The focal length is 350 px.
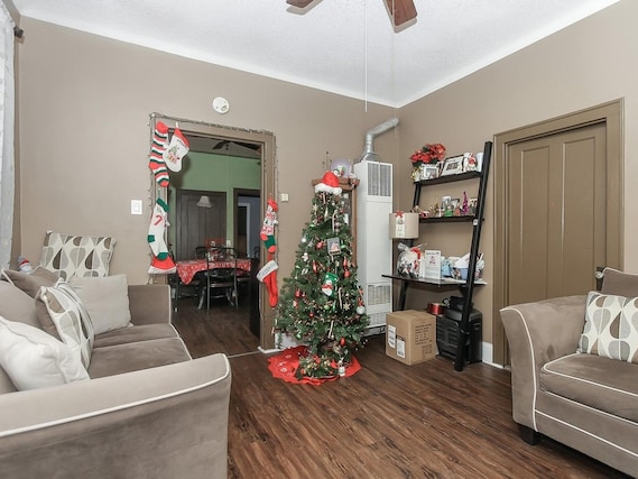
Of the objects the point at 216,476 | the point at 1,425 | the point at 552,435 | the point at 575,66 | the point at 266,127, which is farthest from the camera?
the point at 266,127

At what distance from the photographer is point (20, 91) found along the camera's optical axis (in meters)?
2.69

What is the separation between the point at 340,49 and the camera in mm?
3164

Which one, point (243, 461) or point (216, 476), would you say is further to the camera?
point (243, 461)

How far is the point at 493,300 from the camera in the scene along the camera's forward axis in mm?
3159

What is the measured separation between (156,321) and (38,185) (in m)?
1.38

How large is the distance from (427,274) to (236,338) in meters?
2.29

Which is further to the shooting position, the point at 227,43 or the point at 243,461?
the point at 227,43

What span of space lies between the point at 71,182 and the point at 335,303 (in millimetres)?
2361

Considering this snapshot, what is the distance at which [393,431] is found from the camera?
82.2 inches

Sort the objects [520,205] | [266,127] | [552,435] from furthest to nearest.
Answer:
[266,127], [520,205], [552,435]

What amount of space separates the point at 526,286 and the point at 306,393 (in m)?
2.10

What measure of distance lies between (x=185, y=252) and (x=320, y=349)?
14.8 feet

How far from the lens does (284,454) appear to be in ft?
6.23

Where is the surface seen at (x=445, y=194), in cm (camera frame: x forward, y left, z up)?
(365, -136, 48)

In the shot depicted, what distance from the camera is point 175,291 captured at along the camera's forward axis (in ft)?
18.5

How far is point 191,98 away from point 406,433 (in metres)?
3.23

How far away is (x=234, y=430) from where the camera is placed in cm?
215

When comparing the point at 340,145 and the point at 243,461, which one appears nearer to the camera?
the point at 243,461

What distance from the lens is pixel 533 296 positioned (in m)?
2.95

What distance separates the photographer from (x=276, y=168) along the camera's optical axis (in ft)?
12.0

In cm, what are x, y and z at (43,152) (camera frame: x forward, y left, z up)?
(276, 212, 67)

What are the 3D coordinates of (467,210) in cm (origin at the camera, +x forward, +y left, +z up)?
(332, -145, 29)
